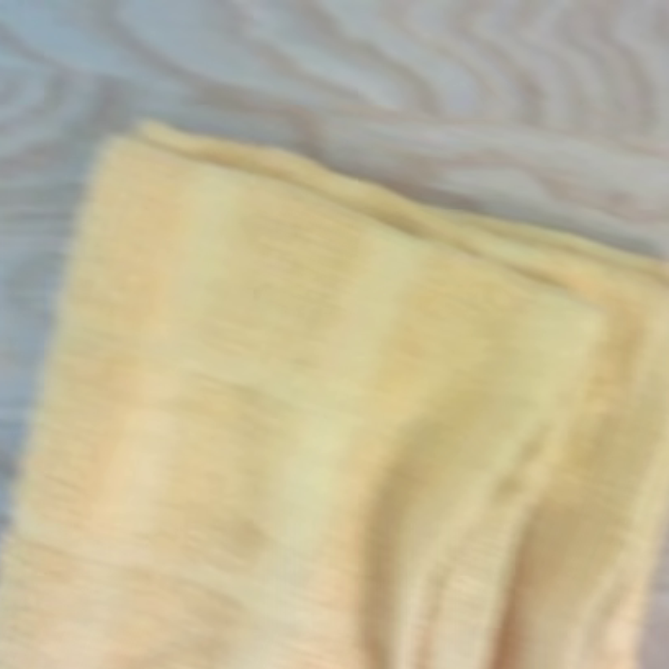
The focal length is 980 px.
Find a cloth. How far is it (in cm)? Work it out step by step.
Pixel: (362, 437)
Opposite edges: (30, 448), (646, 585)
Size in pixels = √((646 − 30)² + (585 − 448)²) = 631 px
True size ≈ 16.2 cm
Depth = focal length × true size ÷ size in pixels = 980 × 16.2 ÷ 631 = 25.2 cm
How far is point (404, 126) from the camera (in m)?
0.276
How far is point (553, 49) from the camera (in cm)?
27.9
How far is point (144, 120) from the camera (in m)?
0.274
